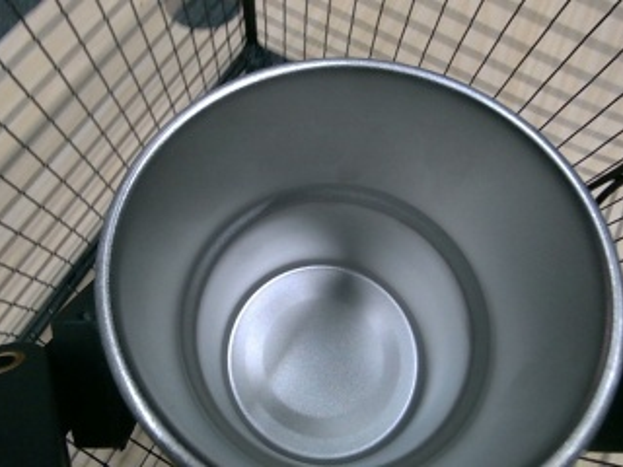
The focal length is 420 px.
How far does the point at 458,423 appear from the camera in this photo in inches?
3.35

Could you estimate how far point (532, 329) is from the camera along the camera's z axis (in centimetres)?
7.6

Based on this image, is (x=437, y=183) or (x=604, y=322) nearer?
(x=604, y=322)

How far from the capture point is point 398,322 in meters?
0.121

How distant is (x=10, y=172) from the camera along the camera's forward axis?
22.3 centimetres

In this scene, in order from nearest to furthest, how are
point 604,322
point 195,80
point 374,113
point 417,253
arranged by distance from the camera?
point 604,322, point 374,113, point 417,253, point 195,80

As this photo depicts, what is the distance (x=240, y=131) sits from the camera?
0.264ft

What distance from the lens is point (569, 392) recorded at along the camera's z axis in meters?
0.064

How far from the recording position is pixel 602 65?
27.6cm

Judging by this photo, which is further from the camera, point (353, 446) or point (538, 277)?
point (353, 446)

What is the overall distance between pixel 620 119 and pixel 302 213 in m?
0.254

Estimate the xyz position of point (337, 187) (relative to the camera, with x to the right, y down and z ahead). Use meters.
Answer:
(0.006, -0.011, 0.102)

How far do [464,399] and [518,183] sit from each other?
45mm

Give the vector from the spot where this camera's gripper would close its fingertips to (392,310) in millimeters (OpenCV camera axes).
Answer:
(18, 15, 9)

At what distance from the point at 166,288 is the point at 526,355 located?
0.219 ft

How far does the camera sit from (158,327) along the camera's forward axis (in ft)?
0.244

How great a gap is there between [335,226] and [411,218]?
2.0cm

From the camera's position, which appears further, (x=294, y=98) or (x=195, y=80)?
(x=195, y=80)

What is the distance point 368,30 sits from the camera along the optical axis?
0.270 metres

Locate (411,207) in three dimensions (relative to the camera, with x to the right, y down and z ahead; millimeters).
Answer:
(23, -6, 99)

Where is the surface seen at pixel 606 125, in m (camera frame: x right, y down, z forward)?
(0.179, -0.066, 0.261)

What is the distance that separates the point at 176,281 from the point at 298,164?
36 mm

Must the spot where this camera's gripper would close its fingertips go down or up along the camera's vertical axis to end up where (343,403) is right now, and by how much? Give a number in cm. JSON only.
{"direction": "down", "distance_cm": 3.7}

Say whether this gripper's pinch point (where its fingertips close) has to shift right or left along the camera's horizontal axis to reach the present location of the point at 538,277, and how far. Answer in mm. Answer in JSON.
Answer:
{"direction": "right", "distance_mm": 35}

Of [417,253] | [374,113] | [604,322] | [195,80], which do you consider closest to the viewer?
[604,322]

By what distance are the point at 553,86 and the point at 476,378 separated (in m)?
0.247

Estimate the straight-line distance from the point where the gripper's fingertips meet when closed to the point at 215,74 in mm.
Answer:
181
